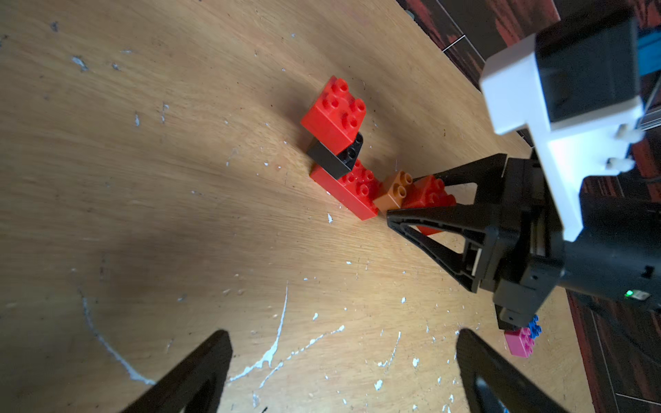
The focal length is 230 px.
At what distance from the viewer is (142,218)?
4.83 inches

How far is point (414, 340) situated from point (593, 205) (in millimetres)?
171

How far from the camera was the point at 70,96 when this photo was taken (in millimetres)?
116

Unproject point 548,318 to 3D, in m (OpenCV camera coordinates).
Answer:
(0.437, 0.213, 0.481)

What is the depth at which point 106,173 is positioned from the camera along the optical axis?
0.12 metres

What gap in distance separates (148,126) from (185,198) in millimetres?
43

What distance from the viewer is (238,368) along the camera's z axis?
5.26 inches

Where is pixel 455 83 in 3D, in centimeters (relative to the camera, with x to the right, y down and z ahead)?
(23.3, -23.5, 46.1)

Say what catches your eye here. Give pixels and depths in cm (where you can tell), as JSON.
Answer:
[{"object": "pink brick", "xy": [520, 341], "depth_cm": 32.6}, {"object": "blue brick", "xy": [534, 324]}, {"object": "stepped lego chain", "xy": [349, 164]}]

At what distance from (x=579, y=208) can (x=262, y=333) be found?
0.613ft

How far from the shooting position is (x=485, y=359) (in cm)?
7.6

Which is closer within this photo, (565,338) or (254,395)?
(254,395)

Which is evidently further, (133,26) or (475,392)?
(133,26)

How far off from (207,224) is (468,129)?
480mm

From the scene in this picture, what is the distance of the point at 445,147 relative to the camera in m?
0.37

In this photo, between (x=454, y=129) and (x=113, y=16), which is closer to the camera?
(x=113, y=16)

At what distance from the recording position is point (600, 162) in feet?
0.33

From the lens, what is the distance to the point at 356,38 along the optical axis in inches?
11.11
